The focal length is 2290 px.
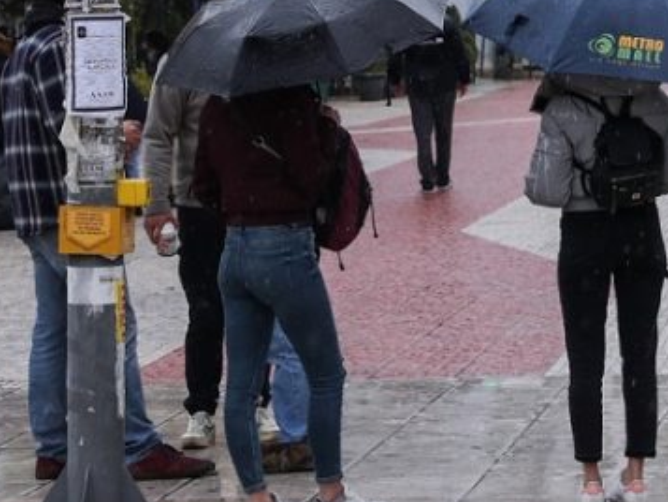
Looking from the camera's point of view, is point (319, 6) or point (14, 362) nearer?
point (319, 6)

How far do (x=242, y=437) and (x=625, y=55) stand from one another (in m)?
1.83

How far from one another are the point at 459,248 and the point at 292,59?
344 inches

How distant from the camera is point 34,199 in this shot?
27.7ft

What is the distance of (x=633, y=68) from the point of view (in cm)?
729

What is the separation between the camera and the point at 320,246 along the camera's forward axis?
7.79 m

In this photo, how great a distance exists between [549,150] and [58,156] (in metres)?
1.94

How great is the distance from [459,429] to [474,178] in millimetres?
11774

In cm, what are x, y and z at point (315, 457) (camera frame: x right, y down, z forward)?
(-6, 70, 784)

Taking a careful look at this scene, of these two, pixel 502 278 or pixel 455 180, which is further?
pixel 455 180

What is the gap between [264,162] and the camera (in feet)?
24.7

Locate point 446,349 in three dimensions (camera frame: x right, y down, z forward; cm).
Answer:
(57, 50, 1176)

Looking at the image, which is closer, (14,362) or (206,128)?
(206,128)

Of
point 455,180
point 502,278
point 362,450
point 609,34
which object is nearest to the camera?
point 609,34

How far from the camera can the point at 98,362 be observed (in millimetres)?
7436

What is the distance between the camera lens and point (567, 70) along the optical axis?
286 inches

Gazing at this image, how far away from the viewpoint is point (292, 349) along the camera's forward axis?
860 centimetres

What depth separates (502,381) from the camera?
35.2 ft

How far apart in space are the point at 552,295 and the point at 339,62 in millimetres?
6425

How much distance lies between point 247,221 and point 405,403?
2.90 m

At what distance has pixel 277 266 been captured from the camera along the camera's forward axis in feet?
24.8

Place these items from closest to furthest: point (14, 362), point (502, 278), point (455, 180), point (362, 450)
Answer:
1. point (362, 450)
2. point (14, 362)
3. point (502, 278)
4. point (455, 180)

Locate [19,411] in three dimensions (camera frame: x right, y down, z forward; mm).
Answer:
(-1425, 724, 10511)
